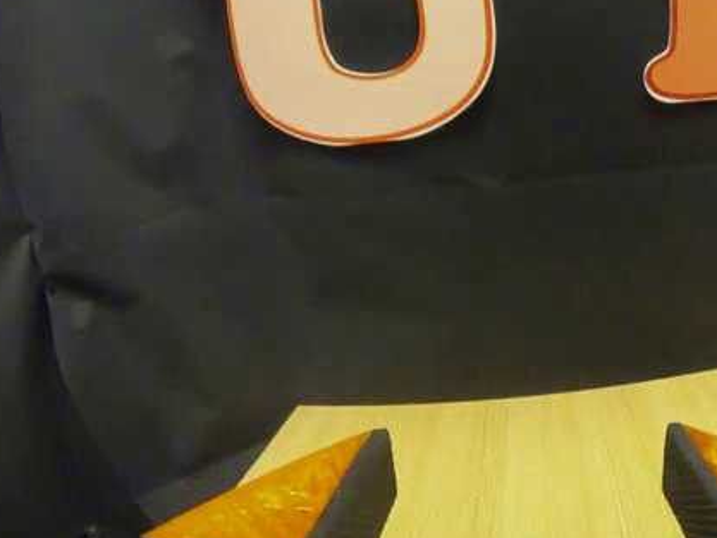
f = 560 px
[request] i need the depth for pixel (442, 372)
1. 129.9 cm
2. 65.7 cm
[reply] 2. 65.7 cm
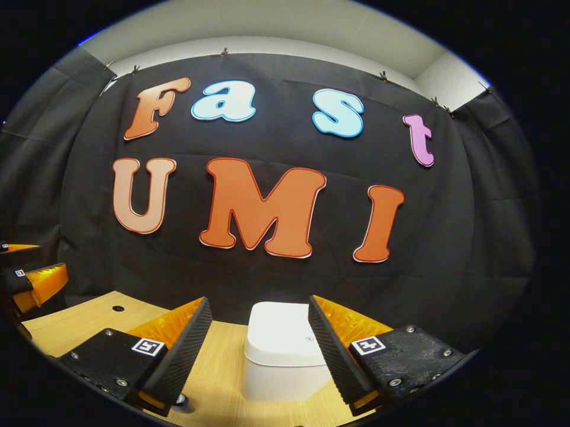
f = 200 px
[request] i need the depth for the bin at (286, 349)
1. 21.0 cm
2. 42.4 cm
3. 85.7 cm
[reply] 1. 21.0 cm
